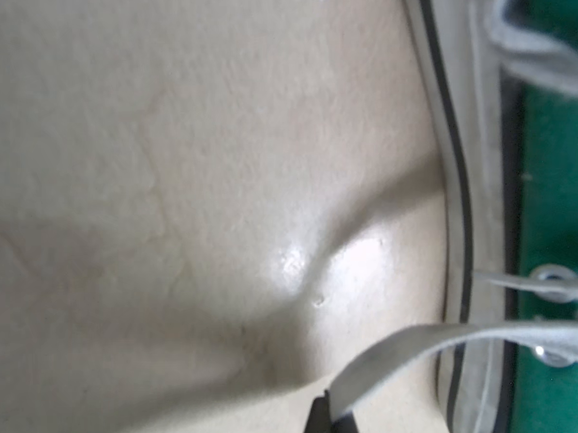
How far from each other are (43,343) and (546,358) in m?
0.115

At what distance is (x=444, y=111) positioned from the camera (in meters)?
0.075

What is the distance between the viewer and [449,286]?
104 millimetres

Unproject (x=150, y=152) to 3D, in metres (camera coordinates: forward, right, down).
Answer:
(0.071, -0.027, -0.012)

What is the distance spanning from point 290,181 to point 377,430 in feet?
0.335

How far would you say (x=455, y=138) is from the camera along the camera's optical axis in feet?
0.248

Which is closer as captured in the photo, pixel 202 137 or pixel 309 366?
pixel 202 137

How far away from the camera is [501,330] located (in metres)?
0.068

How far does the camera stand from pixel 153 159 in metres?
0.071

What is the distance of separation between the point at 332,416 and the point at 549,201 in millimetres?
68

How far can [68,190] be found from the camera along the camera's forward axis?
0.069 meters

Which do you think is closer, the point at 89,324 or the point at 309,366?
the point at 89,324

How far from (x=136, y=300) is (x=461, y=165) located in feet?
0.277

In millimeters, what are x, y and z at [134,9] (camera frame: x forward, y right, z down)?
(63, -26, -34)

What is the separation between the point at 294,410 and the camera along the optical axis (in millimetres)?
105

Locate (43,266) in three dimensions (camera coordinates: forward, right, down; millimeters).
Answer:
(73, -49, 10)

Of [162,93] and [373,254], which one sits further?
[373,254]

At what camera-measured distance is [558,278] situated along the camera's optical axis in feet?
0.197

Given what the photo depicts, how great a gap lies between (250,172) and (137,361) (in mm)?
52

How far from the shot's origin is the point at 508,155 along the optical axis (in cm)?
6.0

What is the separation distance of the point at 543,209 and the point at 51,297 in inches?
4.03
